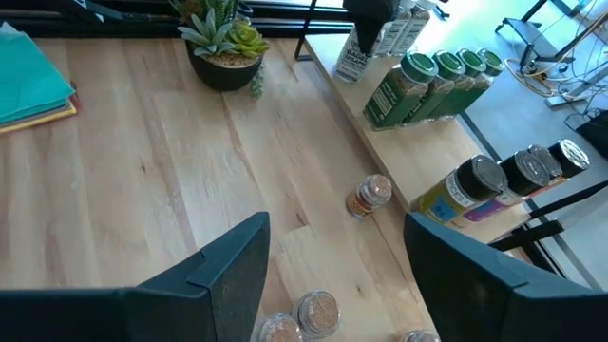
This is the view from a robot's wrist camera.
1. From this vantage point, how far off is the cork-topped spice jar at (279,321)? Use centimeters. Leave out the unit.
25
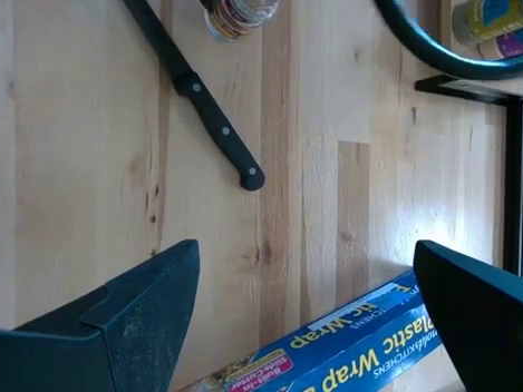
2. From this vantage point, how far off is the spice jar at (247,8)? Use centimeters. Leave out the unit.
24
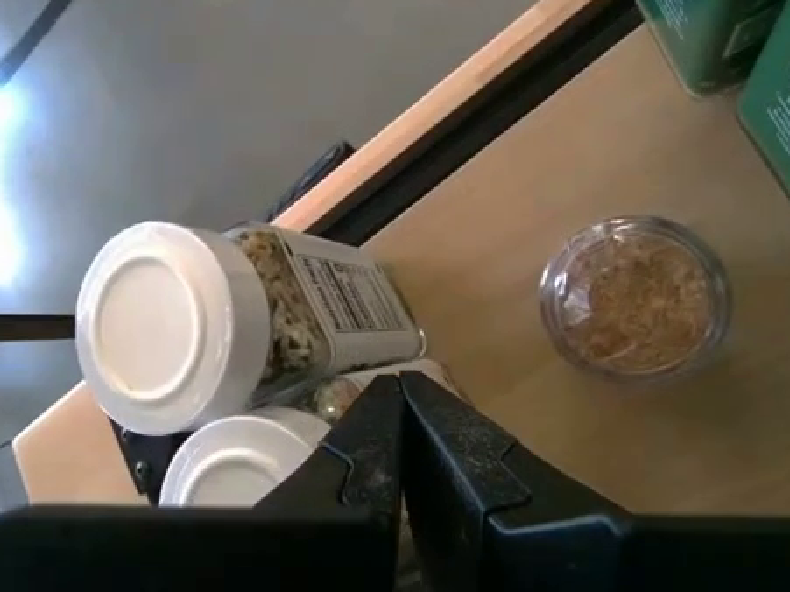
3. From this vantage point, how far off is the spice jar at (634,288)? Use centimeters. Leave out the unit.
12
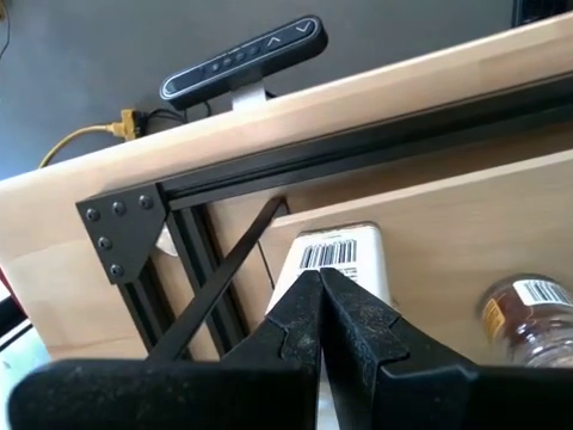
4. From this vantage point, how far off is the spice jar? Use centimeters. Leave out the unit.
14
